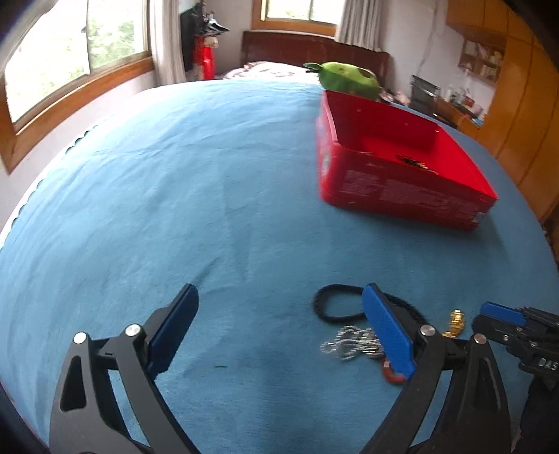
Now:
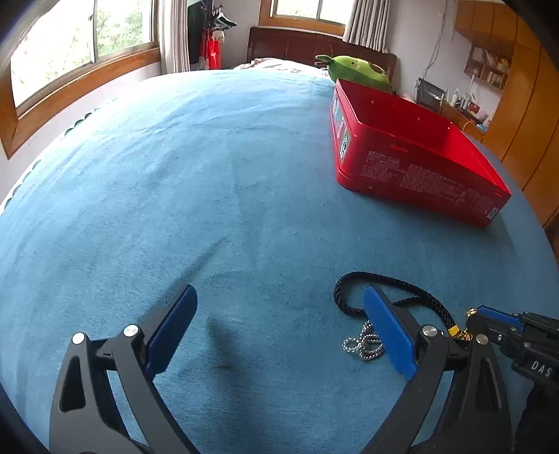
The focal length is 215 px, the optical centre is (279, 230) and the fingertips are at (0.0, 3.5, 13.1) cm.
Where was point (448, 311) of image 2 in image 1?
[424, 316]
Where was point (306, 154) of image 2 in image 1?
[293, 171]
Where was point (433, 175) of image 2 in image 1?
[411, 187]
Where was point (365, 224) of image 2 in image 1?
[345, 239]
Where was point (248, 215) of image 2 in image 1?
[238, 236]
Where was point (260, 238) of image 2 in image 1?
[249, 256]
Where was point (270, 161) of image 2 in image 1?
[258, 181]
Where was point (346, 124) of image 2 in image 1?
[328, 142]
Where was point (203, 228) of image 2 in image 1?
[200, 250]
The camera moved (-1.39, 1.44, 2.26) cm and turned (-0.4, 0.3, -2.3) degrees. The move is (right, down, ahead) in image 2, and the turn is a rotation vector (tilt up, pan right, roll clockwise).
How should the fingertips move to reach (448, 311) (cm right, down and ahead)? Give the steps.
In image 1: (424, 316)
Lens distortion: too large to triangulate
Depth ≈ 13.1 cm
Right of the camera ≈ 14.4 cm
Down from the camera ≈ 6.9 cm
From the fingertips = (right, down, depth) - fingertips = (14.4, 6.9, 13.1) - (0.0, 3.5, 13.1) = (14.4, 3.4, 0.0) cm
If I closed now, would that point be between the fingertips? no
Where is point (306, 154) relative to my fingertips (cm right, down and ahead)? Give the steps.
In image 1: (293, 171)
Lens distortion: too large to triangulate
Depth ≈ 23.6 cm
Right of the camera ≈ 3.1 cm
Down from the camera ≈ -8.8 cm
From the fingertips = (right, down, depth) - fingertips = (3.1, -8.8, 23.6) - (0.0, 3.5, 13.1) = (3.1, -12.3, 10.5) cm
If I closed now, would that point be between the fingertips? no
